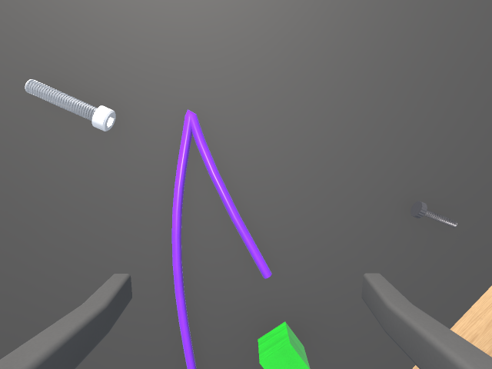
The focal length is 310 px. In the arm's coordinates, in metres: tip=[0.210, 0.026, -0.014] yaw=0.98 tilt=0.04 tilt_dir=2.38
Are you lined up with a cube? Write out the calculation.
Cube: at (282, 350)
Where the gripper would land: (245, 234)
Error right in the image: about 0.025 m
Error up in the image: about -0.077 m
Image right, in the arm's axes = (cos(yaw), sin(yaw)) = (cos(0.98), sin(0.98)) = (0.557, 0.830)
Image up, in the arm's axes = (-sin(yaw), cos(yaw)) = (-0.830, 0.557)
Move = error right * image right + error up * image up = 0.025 * (0.557, 0.830) + (-0.077) * (-0.830, 0.557) = (0.078, -0.022) m
Goal = tip + move = (0.210, 0.026) + (0.078, -0.022) = (0.288, 0.004) m
Length of the move = sqrt(0.078^2 + (-0.022)^2) = 0.081 m
Lined up (within 0.02 m)? 0.081 >= 0.02, so no
